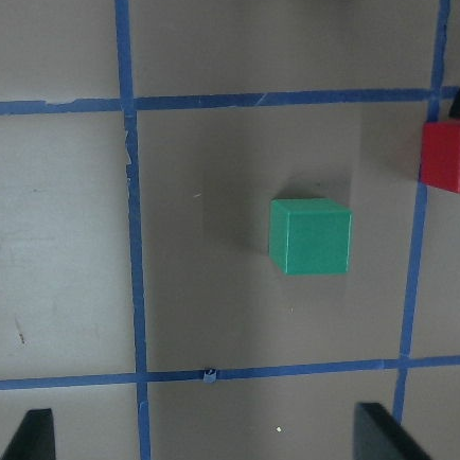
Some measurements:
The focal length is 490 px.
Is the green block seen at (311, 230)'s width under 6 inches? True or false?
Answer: True
